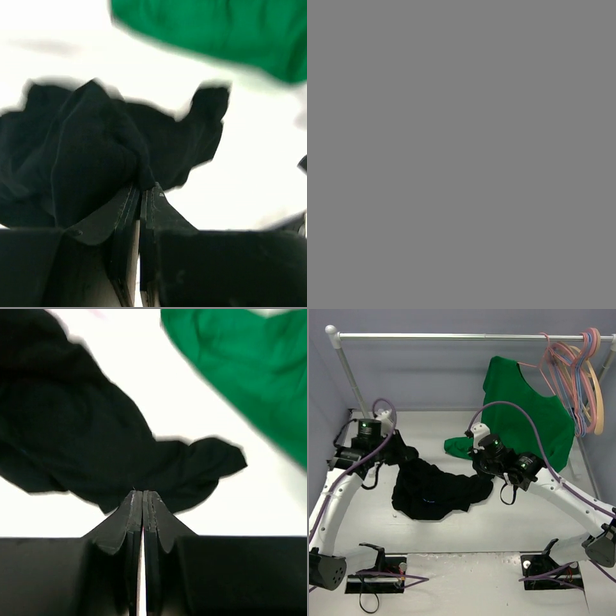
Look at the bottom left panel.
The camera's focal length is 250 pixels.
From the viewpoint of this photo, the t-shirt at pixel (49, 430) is 292mm away.
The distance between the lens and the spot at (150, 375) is 376mm.
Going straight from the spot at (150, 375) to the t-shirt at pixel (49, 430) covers 173mm.
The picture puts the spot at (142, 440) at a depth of 323mm.
